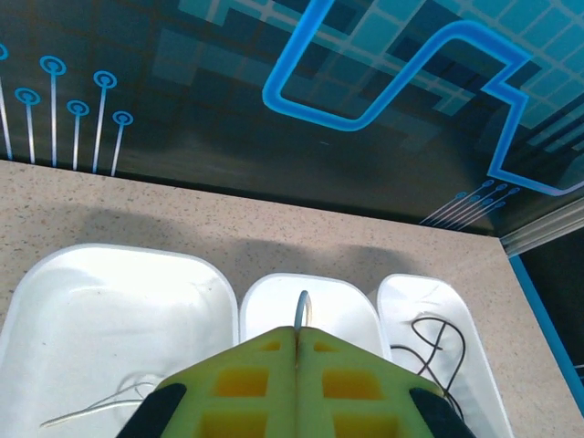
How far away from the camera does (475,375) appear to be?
444 millimetres

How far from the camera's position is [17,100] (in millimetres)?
297

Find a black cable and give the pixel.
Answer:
(439,338)

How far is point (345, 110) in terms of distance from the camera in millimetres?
371

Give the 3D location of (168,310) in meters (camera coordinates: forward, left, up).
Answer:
(0.345, 0.120, -0.090)

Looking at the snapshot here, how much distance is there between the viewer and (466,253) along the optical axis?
2.149 ft

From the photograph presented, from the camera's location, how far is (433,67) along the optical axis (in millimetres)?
341

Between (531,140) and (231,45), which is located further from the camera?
(531,140)

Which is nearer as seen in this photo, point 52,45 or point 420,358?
point 52,45

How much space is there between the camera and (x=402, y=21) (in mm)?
293

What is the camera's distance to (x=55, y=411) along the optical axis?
0.268m

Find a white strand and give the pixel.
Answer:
(96,409)

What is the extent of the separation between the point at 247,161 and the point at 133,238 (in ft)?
0.494

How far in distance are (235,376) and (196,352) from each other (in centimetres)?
29.3

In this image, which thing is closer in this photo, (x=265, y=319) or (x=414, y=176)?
(x=265, y=319)

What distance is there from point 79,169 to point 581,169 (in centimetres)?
71.5

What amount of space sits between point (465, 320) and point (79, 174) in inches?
19.64

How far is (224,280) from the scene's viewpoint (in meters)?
0.321

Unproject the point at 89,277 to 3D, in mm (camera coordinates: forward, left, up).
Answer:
(310, 178, -52)
